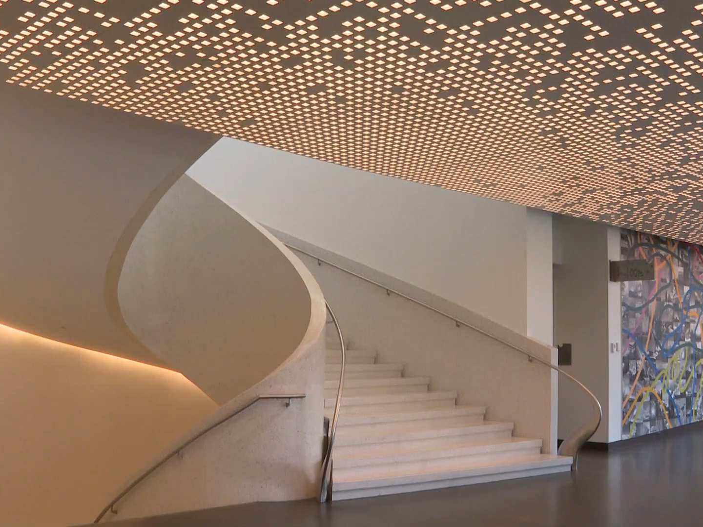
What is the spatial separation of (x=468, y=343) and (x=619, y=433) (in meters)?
2.74

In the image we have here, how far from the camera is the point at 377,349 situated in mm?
9668

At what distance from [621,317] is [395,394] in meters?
3.57

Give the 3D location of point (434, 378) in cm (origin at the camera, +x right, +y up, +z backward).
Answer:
(100, -139, -902)

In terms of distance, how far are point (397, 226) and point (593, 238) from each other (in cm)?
263

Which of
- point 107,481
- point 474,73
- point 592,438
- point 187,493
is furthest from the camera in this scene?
point 107,481

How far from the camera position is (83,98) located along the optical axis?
16.2 feet

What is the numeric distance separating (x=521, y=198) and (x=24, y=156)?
491cm

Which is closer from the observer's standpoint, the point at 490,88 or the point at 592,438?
the point at 490,88

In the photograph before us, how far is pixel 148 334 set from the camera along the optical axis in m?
9.17

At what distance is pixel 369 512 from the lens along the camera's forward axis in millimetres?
5569

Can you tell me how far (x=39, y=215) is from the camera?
24.1 ft

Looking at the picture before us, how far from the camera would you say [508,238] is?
352 inches

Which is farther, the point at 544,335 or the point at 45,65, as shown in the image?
the point at 544,335

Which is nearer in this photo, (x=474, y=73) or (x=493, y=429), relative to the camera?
(x=474, y=73)

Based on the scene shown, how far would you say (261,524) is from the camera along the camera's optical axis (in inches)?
202

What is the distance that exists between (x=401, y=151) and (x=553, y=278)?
16.3ft

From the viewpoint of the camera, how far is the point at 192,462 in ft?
19.2

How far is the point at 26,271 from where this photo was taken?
8567 millimetres

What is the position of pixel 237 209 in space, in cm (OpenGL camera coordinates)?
(-136, 64, -896)

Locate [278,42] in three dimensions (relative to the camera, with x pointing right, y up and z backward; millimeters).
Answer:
(-385, 1160, -3938)

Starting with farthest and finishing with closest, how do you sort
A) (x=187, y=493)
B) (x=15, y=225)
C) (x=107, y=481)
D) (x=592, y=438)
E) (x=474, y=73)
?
1. (x=107, y=481)
2. (x=592, y=438)
3. (x=15, y=225)
4. (x=187, y=493)
5. (x=474, y=73)

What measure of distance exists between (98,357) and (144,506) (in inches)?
274
